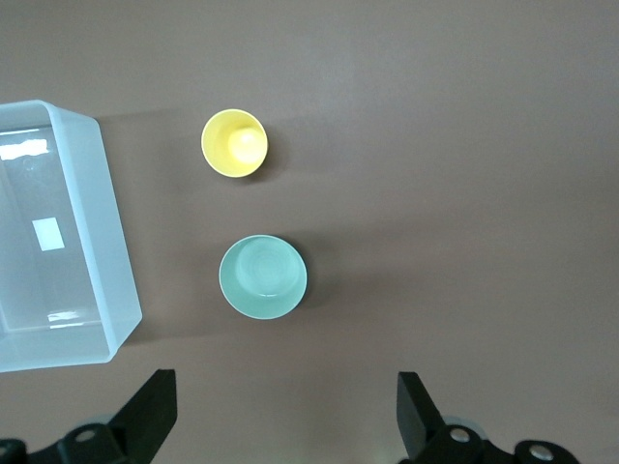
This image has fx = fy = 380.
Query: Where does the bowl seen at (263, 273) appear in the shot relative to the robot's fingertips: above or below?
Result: above
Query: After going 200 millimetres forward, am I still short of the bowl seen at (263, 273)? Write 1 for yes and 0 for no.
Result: 1
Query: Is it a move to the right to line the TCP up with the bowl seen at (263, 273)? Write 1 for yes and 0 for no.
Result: 0
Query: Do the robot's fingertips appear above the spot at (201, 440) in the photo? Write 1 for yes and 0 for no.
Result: 1
